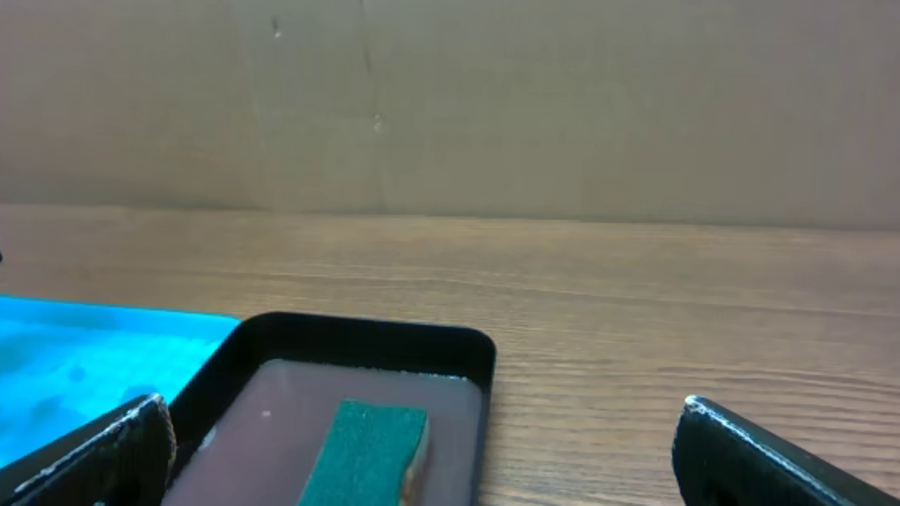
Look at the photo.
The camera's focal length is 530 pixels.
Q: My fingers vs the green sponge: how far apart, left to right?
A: 2.6 cm to the left
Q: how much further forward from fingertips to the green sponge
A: 13.3 cm
